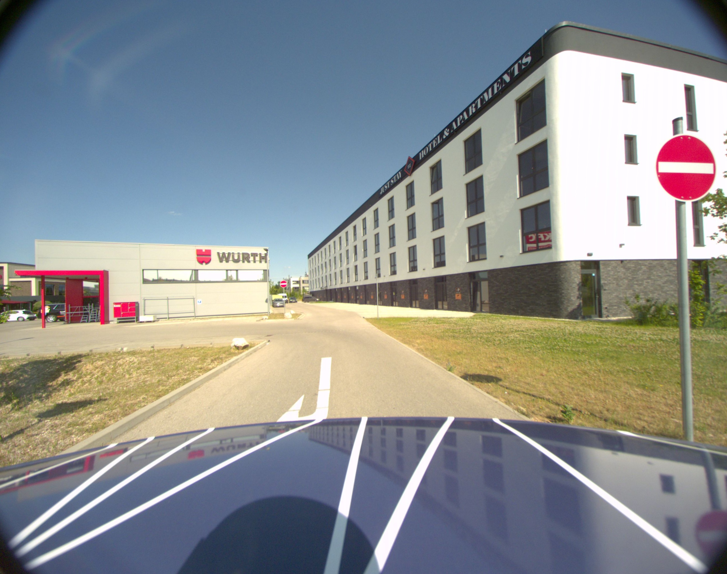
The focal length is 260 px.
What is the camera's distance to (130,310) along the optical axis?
2080 centimetres

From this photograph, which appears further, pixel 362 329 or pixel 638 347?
pixel 362 329

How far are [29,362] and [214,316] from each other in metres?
14.7

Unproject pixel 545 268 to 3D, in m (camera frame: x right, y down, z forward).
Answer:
(9.38, -1.10, 13.28)

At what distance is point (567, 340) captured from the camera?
763cm

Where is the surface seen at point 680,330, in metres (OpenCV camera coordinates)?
(10.80, 1.38, 8.73)

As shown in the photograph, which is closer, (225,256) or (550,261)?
(550,261)

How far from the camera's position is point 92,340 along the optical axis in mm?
13561

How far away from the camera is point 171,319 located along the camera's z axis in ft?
73.6

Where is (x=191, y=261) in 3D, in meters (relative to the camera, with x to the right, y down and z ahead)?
(-15.64, -2.52, 22.97)

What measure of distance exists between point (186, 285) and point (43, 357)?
46.7ft

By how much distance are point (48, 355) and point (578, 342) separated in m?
18.5

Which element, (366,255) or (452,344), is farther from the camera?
(366,255)

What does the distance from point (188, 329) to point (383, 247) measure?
70.5ft

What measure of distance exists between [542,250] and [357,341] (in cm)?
1141

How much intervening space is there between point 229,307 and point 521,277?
23.7 m

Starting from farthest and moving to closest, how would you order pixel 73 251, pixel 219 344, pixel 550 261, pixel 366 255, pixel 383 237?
pixel 366 255 → pixel 383 237 → pixel 73 251 → pixel 550 261 → pixel 219 344

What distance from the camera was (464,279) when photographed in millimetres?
18630

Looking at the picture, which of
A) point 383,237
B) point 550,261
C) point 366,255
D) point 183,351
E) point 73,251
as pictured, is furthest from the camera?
point 366,255

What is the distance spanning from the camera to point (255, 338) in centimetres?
1222

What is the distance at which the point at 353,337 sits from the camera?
1090 cm

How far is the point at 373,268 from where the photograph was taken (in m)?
34.1

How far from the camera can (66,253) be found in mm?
19961
